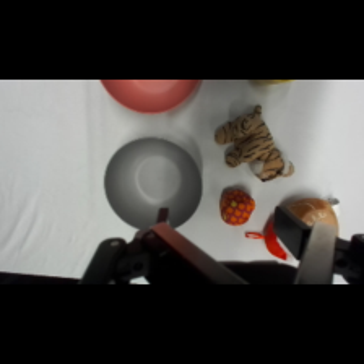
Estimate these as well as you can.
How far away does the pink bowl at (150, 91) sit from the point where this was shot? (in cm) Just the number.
36.4

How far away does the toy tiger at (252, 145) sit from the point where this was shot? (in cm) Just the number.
31.4

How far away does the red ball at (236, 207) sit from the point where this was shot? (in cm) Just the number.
35.9

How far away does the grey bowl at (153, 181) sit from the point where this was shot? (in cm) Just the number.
40.9

